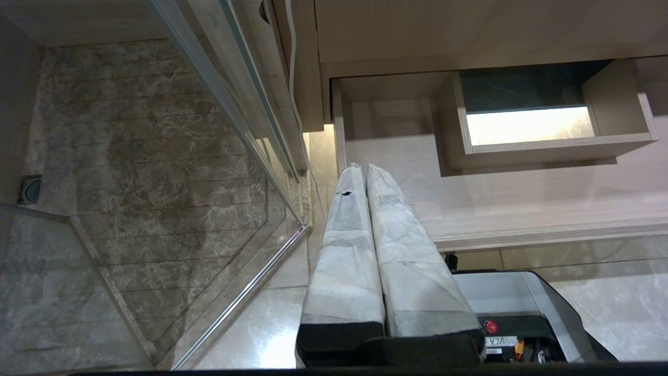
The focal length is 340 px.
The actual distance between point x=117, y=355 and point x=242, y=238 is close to 364 millimeters.
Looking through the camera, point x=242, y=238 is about 818 millimeters away.
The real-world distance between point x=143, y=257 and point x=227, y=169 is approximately 285 millimeters.
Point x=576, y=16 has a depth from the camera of 447 millimeters.
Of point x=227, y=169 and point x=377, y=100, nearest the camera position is point x=377, y=100.
